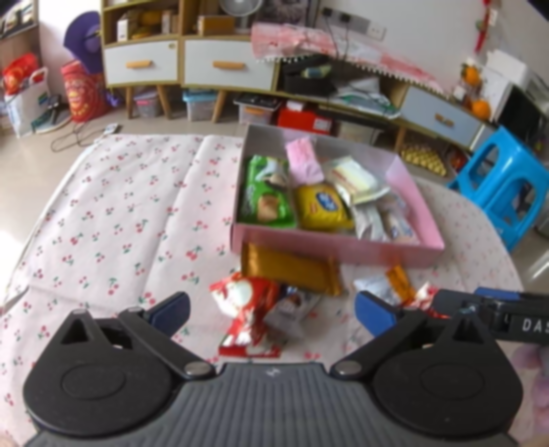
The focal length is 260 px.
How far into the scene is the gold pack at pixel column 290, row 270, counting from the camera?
237 mm
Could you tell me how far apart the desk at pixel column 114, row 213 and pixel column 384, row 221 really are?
342 mm
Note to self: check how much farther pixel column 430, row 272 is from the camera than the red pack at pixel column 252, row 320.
109 mm
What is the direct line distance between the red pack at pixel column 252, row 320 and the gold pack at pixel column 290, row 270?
69 mm
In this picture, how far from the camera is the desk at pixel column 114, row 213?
271 mm
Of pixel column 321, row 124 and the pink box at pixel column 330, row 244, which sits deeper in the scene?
Pixel column 321, row 124
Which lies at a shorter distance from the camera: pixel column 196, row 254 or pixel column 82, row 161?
Pixel column 196, row 254
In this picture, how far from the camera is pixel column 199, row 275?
240 mm
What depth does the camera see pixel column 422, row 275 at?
287 mm
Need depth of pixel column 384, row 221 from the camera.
309 mm
